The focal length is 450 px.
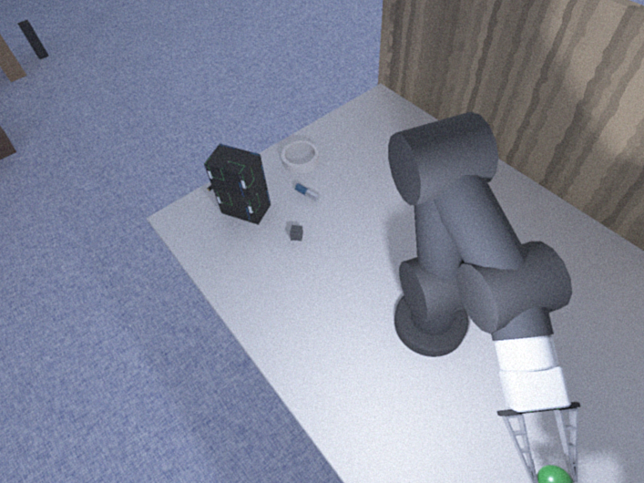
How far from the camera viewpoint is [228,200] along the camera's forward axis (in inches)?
39.10

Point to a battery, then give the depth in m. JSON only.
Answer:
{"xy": [307, 192], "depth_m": 1.055}

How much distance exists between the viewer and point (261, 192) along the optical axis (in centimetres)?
99.1

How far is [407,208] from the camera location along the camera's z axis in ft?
3.396

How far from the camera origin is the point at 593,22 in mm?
777

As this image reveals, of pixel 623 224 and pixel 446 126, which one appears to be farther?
pixel 623 224

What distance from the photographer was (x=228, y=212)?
1.036 meters

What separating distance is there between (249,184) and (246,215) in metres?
0.111

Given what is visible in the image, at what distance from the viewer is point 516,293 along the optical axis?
23.06 inches

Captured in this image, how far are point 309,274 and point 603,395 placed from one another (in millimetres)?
561

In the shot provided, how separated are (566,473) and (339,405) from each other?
0.346 meters

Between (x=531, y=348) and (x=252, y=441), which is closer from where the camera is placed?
(x=531, y=348)

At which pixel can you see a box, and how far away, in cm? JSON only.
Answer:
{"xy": [239, 183], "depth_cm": 92.7}

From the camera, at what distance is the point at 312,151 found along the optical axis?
1147mm

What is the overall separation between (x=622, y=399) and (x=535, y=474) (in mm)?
300

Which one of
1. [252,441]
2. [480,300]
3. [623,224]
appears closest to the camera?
[480,300]

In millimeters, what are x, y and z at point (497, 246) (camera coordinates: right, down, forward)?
(228, 6, 595)

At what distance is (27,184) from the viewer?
208.2cm

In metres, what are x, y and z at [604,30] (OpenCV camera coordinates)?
(0.472, -0.353, 0.771)
